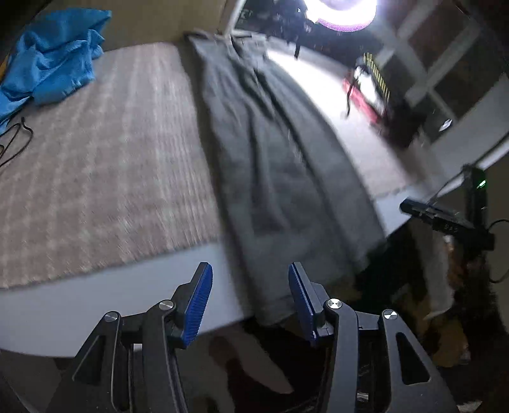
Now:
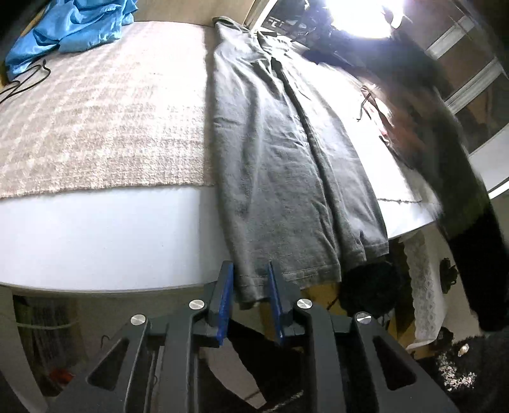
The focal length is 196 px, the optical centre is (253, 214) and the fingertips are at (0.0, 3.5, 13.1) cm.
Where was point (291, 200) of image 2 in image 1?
[300, 229]
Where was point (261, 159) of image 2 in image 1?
[269, 199]
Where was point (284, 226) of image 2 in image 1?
[297, 253]
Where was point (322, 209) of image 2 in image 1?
[327, 229]
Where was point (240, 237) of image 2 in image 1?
[259, 270]
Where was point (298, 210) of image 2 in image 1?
[306, 236]
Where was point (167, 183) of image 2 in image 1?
[189, 243]
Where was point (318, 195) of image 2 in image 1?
[322, 216]
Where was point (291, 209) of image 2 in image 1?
[301, 237]
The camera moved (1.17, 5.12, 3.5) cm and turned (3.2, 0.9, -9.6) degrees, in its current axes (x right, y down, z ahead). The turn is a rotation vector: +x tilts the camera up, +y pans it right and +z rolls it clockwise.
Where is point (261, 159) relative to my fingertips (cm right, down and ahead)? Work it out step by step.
Same point in image 1: (269, 199)
Lens distortion: small
Without the rotation = (269, 199) rotated by (-3.2, -0.9, 9.6) degrees = (267, 213)
Parallax in y = 213 - 159 = 54 px
Pixels from centre = 213 - 214 = -1 px
Depth = (focal length * move down - pixels from centre * move ahead) / parallax = (196 * 5.12 - (-1) * 3.5) / 54 = (1003.52 - (-3.5)) / 54 = 1007.02 / 54 = 18.6 cm
Right of the camera ~ 0.9 cm
Down from the camera ~ -5.4 cm
From the fingertips = (right, down, depth) - fingertips = (0.9, -5.4, 18.6) - (0.0, 3.5, 13.1) = (0.9, -8.9, 5.5) cm
Between the fingers? no
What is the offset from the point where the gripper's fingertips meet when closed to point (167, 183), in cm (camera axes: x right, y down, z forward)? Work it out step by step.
Same point in image 1: (189, 243)
Lens distortion: small
Without the rotation = (189, 243) rotated by (-3.2, -0.9, 9.6) degrees = (180, 243)
Parallax in y = 243 - 183 = 60 px
Pixels from centre = 243 - 214 = 29 px
Depth = (focal length * move down - pixels from centre * move ahead) / parallax = (196 * 5.12 - 29 * 3.5) / 60 = (1003.52 - 101.5) / 60 = 902.02 / 60 = 15.0 cm
Right of the camera ~ -7.1 cm
Down from the camera ~ -2.5 cm
From the fingertips = (right, down, depth) - fingertips = (-7.1, -2.5, 15.0) - (0.0, 3.5, 13.1) = (-7.1, -6.0, 1.9) cm
Between the fingers? no
